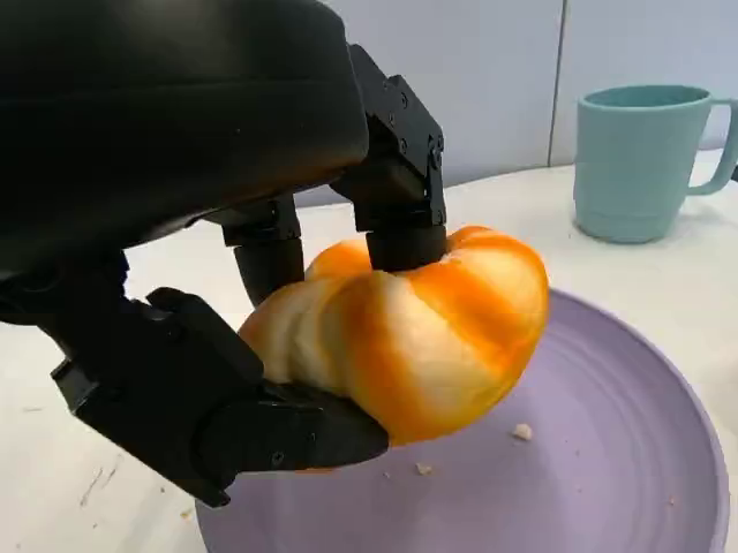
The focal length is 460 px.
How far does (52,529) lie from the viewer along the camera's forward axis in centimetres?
19.5

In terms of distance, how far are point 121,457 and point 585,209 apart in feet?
1.067

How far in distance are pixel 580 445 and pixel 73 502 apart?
0.737ft

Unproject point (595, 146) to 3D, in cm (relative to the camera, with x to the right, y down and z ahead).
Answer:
(14.2, -8.5, 29.2)

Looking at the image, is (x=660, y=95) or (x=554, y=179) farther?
(x=554, y=179)

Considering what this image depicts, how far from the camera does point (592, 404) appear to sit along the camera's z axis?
191 millimetres

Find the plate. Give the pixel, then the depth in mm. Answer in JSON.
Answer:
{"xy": [623, 462], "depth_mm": 167}

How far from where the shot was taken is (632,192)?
0.291 metres

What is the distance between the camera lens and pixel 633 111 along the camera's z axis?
262mm

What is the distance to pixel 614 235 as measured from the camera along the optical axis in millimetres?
315

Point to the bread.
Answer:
[404,334]

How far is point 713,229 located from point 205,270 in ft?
1.286

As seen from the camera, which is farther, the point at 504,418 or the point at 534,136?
the point at 534,136

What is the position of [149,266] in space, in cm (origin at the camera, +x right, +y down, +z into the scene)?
(-20.3, -1.0, 40.7)

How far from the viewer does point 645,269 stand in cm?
29.0

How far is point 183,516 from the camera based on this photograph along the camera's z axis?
194mm

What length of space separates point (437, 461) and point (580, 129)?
236mm

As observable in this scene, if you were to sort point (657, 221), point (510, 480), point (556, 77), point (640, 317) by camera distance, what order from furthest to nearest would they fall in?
1. point (556, 77)
2. point (657, 221)
3. point (640, 317)
4. point (510, 480)

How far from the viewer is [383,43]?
37.9cm
